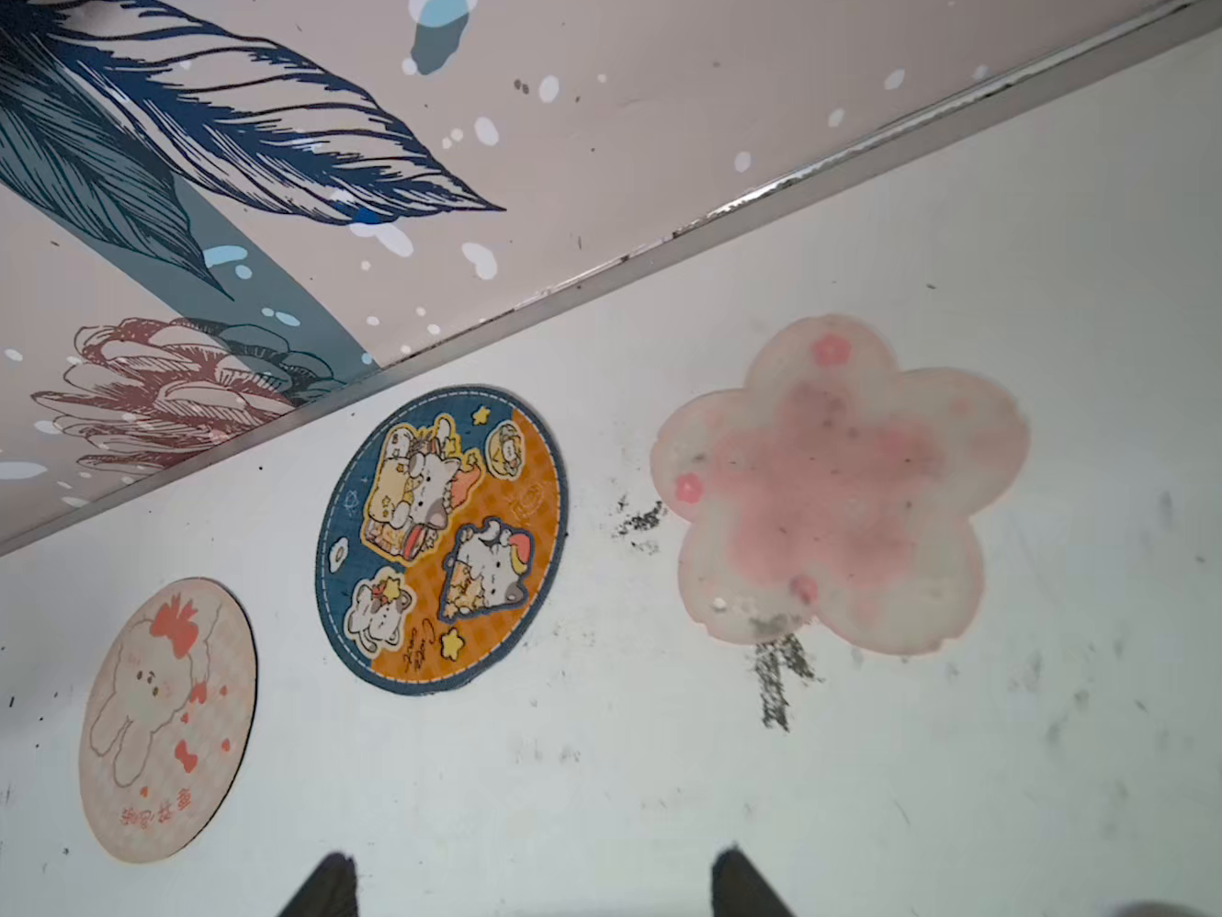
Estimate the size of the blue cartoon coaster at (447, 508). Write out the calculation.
True size ≈ 18.0 cm
Opposite edges: (377, 685), (505, 393)
Apparent size = √((505 − 377)² + (685 − 393)²) = 319 px
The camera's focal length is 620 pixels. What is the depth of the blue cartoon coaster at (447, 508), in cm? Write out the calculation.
Depth = focal length × true size / apparent size = 620 × 18.0 / 319 = 35.0 cm
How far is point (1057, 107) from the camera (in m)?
0.290
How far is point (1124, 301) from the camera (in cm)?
25.3
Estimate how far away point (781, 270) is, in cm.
32.8
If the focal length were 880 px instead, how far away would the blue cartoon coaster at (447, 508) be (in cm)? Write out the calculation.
Depth = focal length × true size / apparent size = 880 × 18.0 / 319 = 49.7 cm
